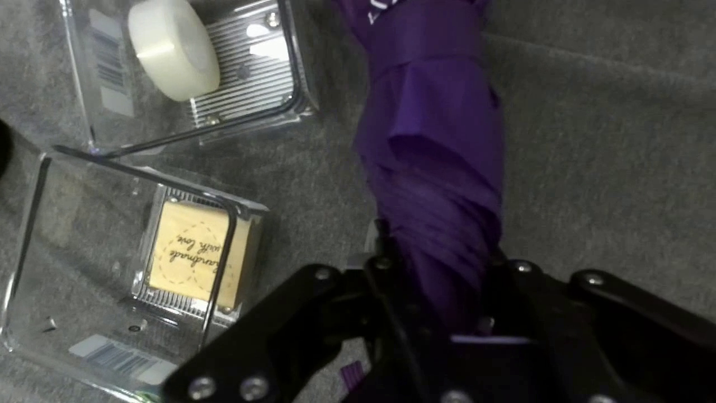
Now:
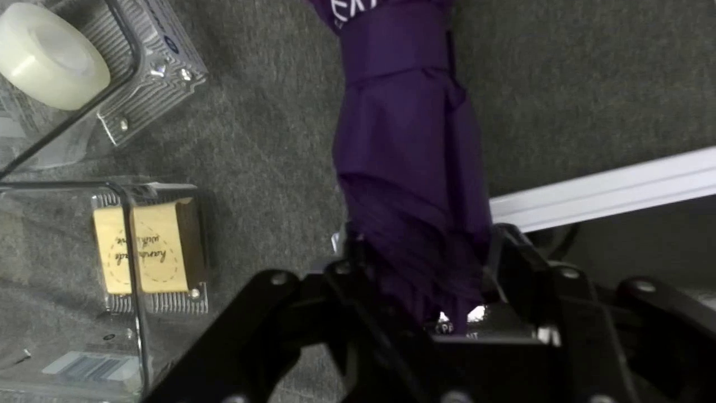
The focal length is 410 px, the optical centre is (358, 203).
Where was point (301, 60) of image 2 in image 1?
hidden
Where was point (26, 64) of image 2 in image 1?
[162, 49]
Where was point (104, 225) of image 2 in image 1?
[171, 220]
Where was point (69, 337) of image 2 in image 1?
[92, 315]
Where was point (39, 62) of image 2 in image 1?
[174, 51]
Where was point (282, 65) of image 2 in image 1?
hidden
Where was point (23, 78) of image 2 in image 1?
[153, 61]
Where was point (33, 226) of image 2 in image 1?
[84, 191]
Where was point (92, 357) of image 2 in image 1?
[119, 348]
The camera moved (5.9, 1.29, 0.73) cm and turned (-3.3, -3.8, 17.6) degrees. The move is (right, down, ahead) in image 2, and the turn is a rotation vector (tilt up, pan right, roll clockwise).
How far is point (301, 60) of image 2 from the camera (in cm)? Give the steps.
In image 1: hidden, so can't triangulate
Depth ≈ 22.7 cm
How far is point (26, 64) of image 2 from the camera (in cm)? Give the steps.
In image 1: (162, 49)
Lens distortion: small
Corrected for the turn = (162, 49) rotated by (3.3, 3.8, -17.6) degrees = (151, 90)
Disparity in x = 151 - 26 = 125 px
Pixels from centre = 151 - 358 = -207 px
Depth = (focal length × move right - pixels from centre × move ahead) / disparity = (410 × 5.9 - (-207) × 0.73) / 125 = (2419 - (-151.11)) / 125 = 2570.11 / 125 = 20.6 cm
